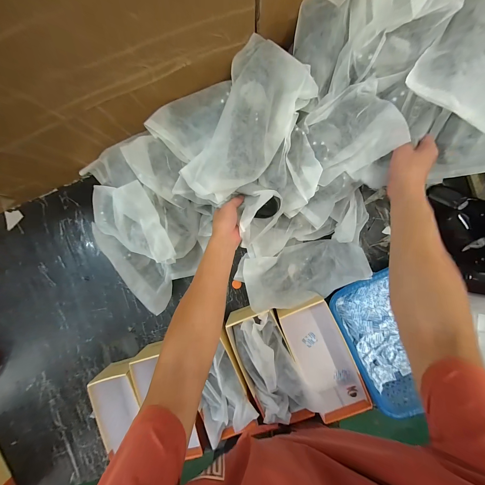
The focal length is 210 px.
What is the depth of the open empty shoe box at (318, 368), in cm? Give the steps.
Opposite edges: (300, 305), (351, 416)
Actual span ≈ 31.6 cm
Apparent span = √((351 - 300)² + (416 - 305)²) = 122 px
Depth = focal length · actual span / apparent span = 210 · 31.6 / 122 = 54.4 cm
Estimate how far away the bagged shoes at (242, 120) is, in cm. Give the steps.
Opposite edges: (290, 54), (194, 193)
Actual span ≈ 33.5 cm
Apparent span = √((290 - 194)² + (193 - 54)²) = 169 px
Depth = focal length · actual span / apparent span = 210 · 33.5 / 169 = 41.6 cm
